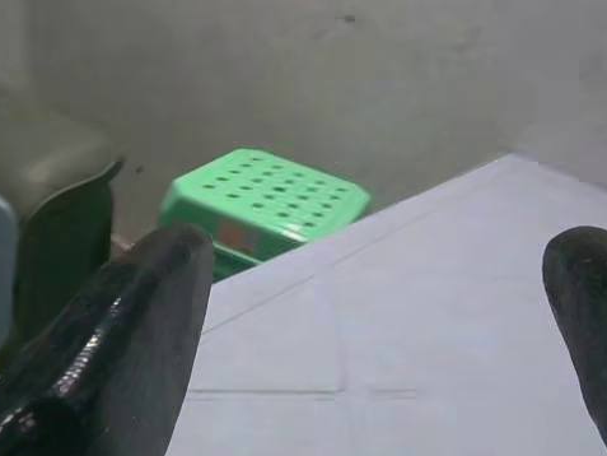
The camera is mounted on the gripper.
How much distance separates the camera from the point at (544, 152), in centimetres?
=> 80.7
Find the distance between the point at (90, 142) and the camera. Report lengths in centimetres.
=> 85.8
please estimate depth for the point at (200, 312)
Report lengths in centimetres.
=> 9.7
